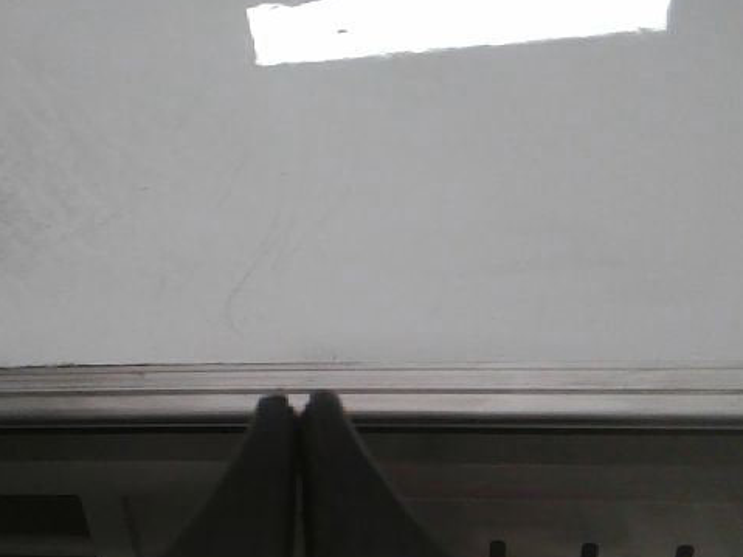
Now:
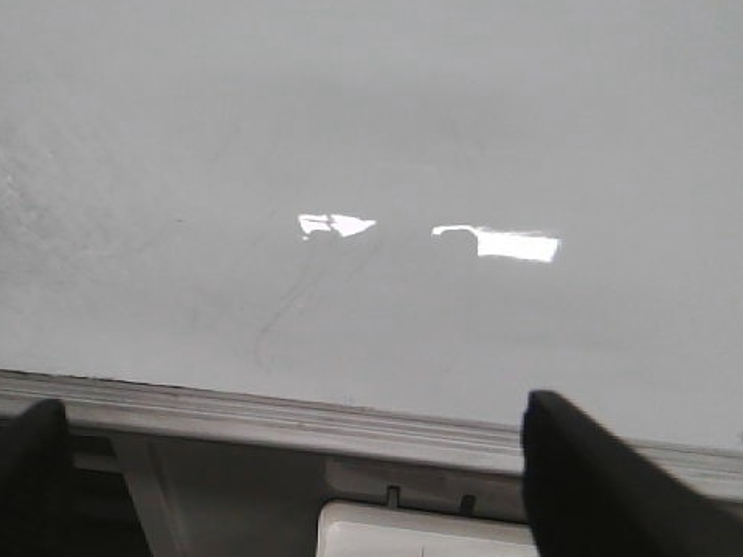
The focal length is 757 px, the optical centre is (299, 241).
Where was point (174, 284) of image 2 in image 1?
[140, 254]
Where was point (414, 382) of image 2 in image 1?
[401, 327]
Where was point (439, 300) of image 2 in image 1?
[417, 234]
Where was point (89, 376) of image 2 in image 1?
[48, 365]
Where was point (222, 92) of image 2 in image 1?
[184, 61]
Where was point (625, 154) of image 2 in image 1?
[582, 65]
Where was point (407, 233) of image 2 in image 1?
[376, 170]
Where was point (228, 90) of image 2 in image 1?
[190, 58]
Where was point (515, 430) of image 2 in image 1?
[519, 368]
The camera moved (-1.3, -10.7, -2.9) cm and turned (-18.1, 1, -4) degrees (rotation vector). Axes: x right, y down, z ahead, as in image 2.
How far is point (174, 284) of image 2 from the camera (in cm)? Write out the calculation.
Same point in image 1: (140, 254)
Lens distortion: small
Corrected for the turn = (140, 254) rotated by (18.1, -1, 4) degrees = (126, -5)
Shift in y = -5 - 284 = -289 px
Pixels from centre = -5 - 241 = -246 px
Depth = (focal length * move down - pixels from centre * move ahead) / shift = (757 * (-10.7) - (-246) * (-2.9)) / (-289) = (-8099.9 - 713.4) / (-289) = -8813.3 / (-289) = 30.5 cm
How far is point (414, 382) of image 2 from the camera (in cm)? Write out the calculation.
Same point in image 1: (401, 327)
Lens distortion: small
Corrected for the turn = (401, 327) rotated by (18.1, -1, 4) degrees = (391, 92)
Shift in y = 92 - 382 = -290 px
Pixels from centre = 92 - 241 = -149 px
Depth = (focal length * move down - pixels from centre * move ahead) / shift = (757 * (-10.7) - (-149) * (-2.9)) / (-290) = (-8099.9 - 432.1) / (-290) = -8532 / (-290) = 29.4 cm
